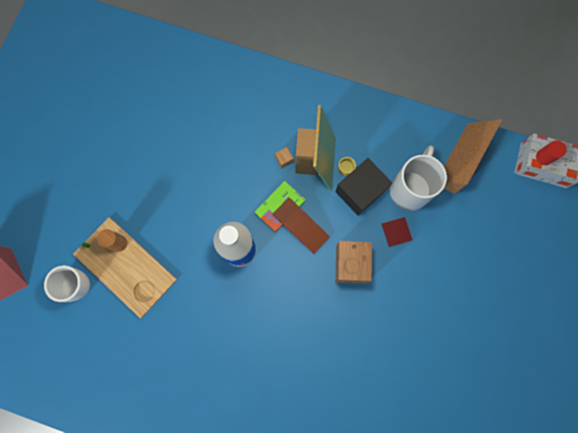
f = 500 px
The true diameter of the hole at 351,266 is 30 mm.
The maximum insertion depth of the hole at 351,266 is 3 mm.
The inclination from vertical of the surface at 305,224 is 79°.
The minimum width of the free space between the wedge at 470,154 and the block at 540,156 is 70 mm.
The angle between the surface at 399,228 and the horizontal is 0°.
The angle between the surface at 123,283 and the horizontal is 0°.
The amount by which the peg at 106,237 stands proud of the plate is 68 mm.
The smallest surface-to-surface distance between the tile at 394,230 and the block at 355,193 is 41 mm.
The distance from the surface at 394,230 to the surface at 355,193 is 115 mm.
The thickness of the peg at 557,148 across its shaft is 33 mm.
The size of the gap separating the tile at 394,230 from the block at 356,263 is 42 mm.
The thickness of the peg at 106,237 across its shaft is 33 mm.
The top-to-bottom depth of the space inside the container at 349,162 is 17 mm.
